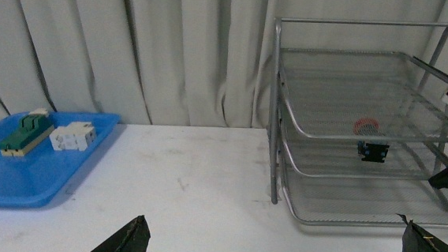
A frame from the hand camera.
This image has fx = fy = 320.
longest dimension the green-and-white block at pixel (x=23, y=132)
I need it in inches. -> 4.9 inches
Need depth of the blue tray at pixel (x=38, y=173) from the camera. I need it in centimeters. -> 58.3 centimeters
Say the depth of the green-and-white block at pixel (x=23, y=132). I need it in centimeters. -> 66.0 centimeters
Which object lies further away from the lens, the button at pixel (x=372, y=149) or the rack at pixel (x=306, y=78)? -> the rack
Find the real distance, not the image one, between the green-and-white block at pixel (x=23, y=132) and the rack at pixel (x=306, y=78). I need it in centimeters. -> 60.8 centimeters
